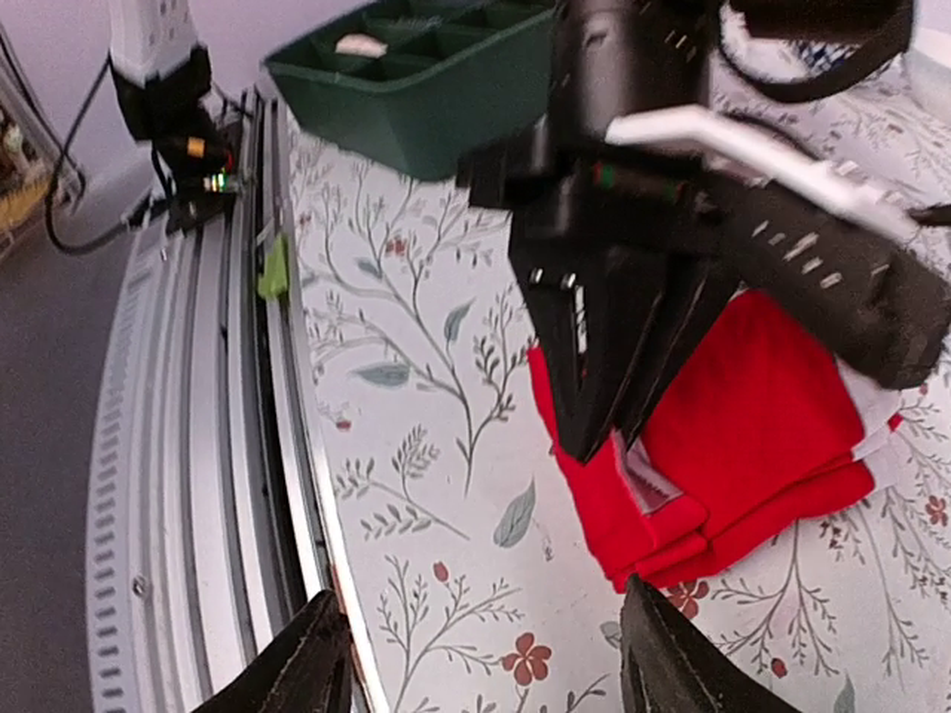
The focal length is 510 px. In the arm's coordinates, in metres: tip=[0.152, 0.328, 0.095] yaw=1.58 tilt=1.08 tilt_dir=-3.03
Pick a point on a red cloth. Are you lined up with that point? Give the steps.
Red cloth: pixel (754, 437)
Where the gripper would land if lowered straight down: (531, 637)
Offset right in the image ≈ 0.092 m
Offset up in the image ≈ 0.059 m
Image right, in the arm's axes = (cos(yaw), sin(yaw)) = (cos(1.58), sin(1.58)) = (-0.009, 1.000)
Image up, in the arm's axes = (-sin(yaw), cos(yaw)) = (-1.000, -0.009)
Move = offset right × image right + offset up × image up = 0.092 × (-0.009, 1.000) + 0.059 × (-1.000, -0.009) = (-0.060, 0.091) m
Goal = tip + move = (0.152, 0.328) + (-0.060, 0.091) = (0.092, 0.419) m
Length of the move = √((-0.060)² + 0.091²) = 0.109 m
Lined up (within 0.02 m)? 0.109 ≥ 0.02, so no
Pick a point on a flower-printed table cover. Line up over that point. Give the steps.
Flower-printed table cover: pixel (491, 608)
Where the gripper would land if lowered straight down: (531, 637)
Offset right in the image ≈ -0.015 m
Offset up in the image ≈ 0.012 m
Image right, in the arm's axes = (cos(yaw), sin(yaw)) = (cos(1.58), sin(1.58)) = (-0.009, 1.000)
Image up, in the arm's axes = (-sin(yaw), cos(yaw)) = (-1.000, -0.009)
Move = offset right × image right + offset up × image up = -0.015 × (-0.009, 1.000) + 0.012 × (-1.000, -0.009) = (-0.012, -0.015) m
Goal = tip + move = (0.152, 0.328) + (-0.012, -0.015) = (0.140, 0.313) m
Length of the move = √((-0.012)² + (-0.015)²) = 0.019 m
Lined up to begin with (within 0.02 m)? 0.019 < 0.02, so yes
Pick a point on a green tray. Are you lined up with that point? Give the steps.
Green tray: pixel (456, 82)
Where the gripper would land if lowered straight down: (531, 637)
Offset right in the image ≈ -0.013 m
Offset up in the image ≈ 0.286 m
Image right, in the arm's axes = (cos(yaw), sin(yaw)) = (cos(1.58), sin(1.58)) = (-0.009, 1.000)
Image up, in the arm's axes = (-sin(yaw), cos(yaw)) = (-1.000, -0.009)
Move = offset right × image right + offset up × image up = -0.013 × (-0.009, 1.000) + 0.286 × (-1.000, -0.009) = (-0.286, -0.016) m
Goal = tip + move = (0.152, 0.328) + (-0.286, -0.016) = (-0.134, 0.312) m
Length of the move = √((-0.286)² + (-0.016)²) = 0.286 m
Lined up (within 0.02 m)? 0.286 ≥ 0.02, so no
